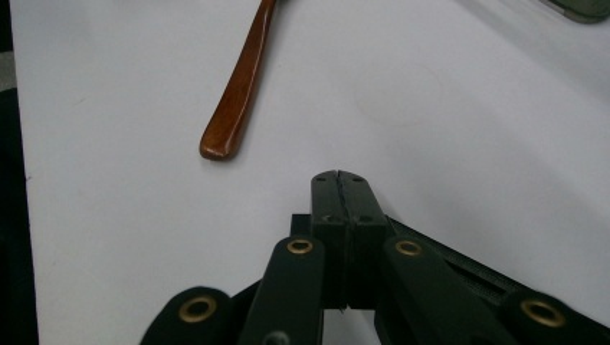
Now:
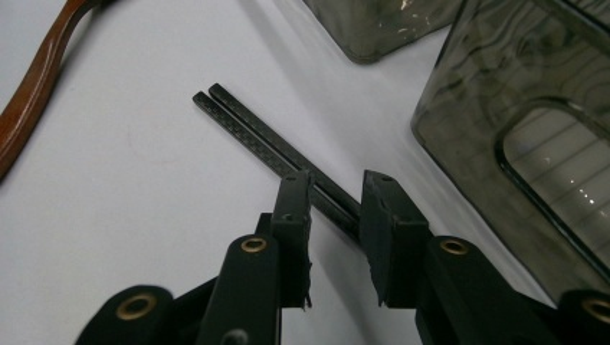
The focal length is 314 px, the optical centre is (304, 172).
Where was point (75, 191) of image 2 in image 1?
[319, 157]
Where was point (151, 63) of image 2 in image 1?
[356, 38]
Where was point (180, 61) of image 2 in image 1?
[386, 34]
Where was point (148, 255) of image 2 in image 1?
[426, 213]
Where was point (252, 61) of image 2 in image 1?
[463, 30]
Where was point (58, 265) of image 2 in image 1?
hidden
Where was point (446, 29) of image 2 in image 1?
out of view
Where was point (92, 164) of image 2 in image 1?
[328, 131]
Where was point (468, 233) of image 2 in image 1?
out of view
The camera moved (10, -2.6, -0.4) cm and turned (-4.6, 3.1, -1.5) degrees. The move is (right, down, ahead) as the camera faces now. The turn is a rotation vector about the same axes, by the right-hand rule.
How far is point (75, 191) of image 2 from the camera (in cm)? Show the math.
Match in image 1: (319, 157)
Lens distortion: small
With the camera's turn undone = (319, 157) rotated by (4.6, -3.1, 1.5) degrees = (303, 132)
Shift in x = 303 − 75 = 228 px
Pixels from centre = 303 − 304 = -1 px
Depth = (focal length × move right − pixels from centre × move ahead) / shift = (314 × 10 − (-1) × (-0.4)) / 228 = (3140 − 0.4) / 228 = 3139.6 / 228 = 13.8 cm
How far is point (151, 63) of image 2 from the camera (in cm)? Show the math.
Match in image 1: (356, 38)
Lens distortion: small
With the camera's turn undone = (356, 38) rotated by (4.6, -3.1, 1.5) degrees = (344, 10)
Shift in x = 344 − 151 = 193 px
Pixels from centre = 344 − 304 = 40 px
Depth = (focal length × move right − pixels from centre × move ahead) / shift = (314 × 10 − 40 × (-0.4)) / 193 = (3140 − (-16)) / 193 = 3156 / 193 = 16.4 cm
